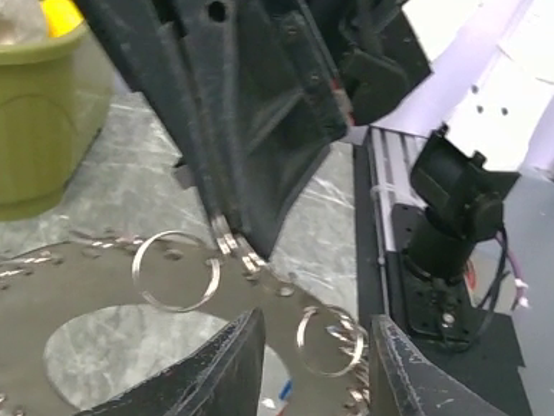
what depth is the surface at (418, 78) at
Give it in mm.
Roughly 336 mm.
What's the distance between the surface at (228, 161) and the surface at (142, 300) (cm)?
Looks like 4.7 cm.
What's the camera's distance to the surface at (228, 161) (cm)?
Close to 16.9 cm.
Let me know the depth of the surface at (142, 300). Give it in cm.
That's 16.5 cm.
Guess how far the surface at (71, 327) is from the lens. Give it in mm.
I'd say 440 mm.
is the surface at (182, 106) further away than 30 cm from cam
Nope.
